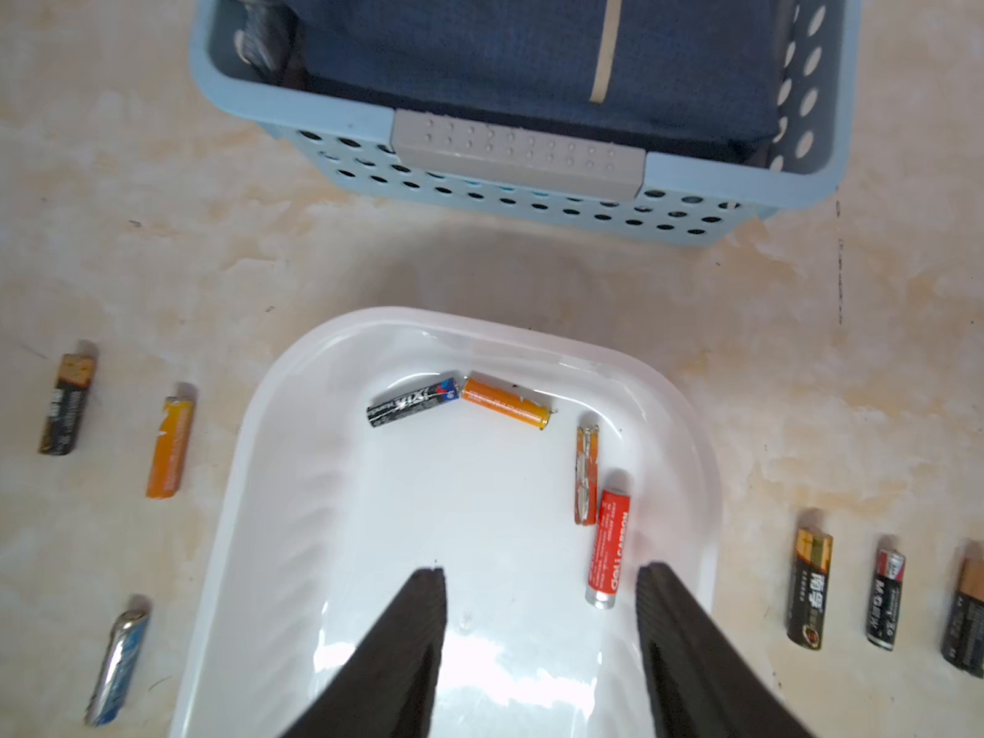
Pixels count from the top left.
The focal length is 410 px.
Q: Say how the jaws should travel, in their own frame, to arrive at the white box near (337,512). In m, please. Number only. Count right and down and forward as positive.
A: -0.095, 0.057, 0.081
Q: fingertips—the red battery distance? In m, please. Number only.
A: 0.106
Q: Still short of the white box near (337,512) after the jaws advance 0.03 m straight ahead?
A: yes
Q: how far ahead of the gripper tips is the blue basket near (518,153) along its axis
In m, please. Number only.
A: 0.085
